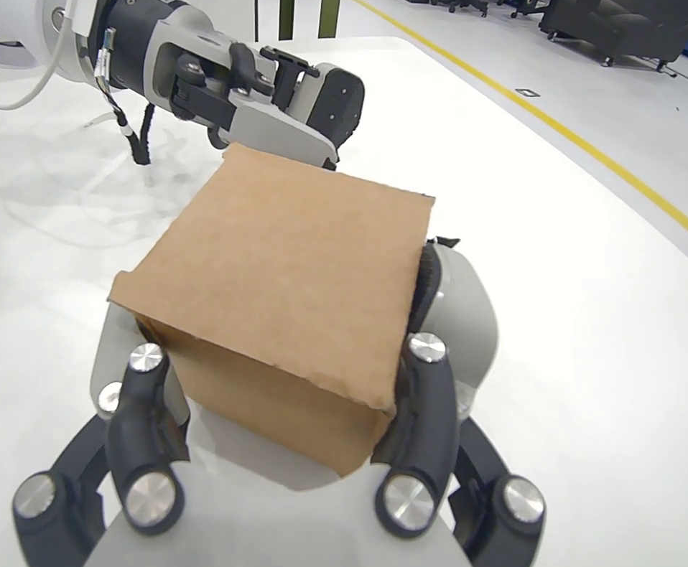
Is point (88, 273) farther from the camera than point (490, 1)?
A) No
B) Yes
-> A
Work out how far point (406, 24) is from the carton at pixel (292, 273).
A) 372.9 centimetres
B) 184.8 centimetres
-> A
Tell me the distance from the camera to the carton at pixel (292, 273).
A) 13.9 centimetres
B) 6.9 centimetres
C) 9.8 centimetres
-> C
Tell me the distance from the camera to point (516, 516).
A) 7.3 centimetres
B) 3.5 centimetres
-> A
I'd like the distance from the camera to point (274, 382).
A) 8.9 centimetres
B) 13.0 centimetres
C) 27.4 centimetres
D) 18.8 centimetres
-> A
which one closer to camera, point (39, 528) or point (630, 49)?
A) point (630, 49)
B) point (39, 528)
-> B
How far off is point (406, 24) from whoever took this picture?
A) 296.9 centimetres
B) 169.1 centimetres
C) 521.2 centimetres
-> A
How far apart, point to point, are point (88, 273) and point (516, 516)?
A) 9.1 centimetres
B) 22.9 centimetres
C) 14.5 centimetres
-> B
